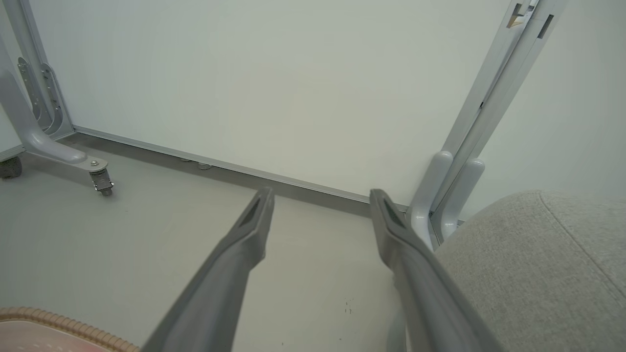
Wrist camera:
Q1. What's the z-distance of pixel <66, 98> from the camera? Reply in plain English.
A1. Looks like 596 mm.

Q2. What's the z-distance of pixel <501, 92> from the camera? Reply in plain English.
A2. Looks like 421 mm.

Q3. What's the z-distance of pixel <381, 53> from the camera? Reply in plain English.
A3. Looks like 426 mm.

Q4. What's the z-distance of pixel <380, 68> from the camera? Reply in plain English.
A4. Looks like 440 mm.

Q5. What's the z-distance of pixel <571, 87> from the camera? Reply in plain English.
A5. Looks like 392 mm.

Q6. What's the z-distance of pixel <376, 200> from the camera? Reply in plain English.
A6. Looks like 101 mm.

Q7. How far away from the viewer does pixel <55, 262> sit? Reply in plain English.
A7. I'd say 404 mm.

Q8. Distance between pixel <66, 98> and pixel <501, 92> please
Reply in plain English.
A8. 999 mm

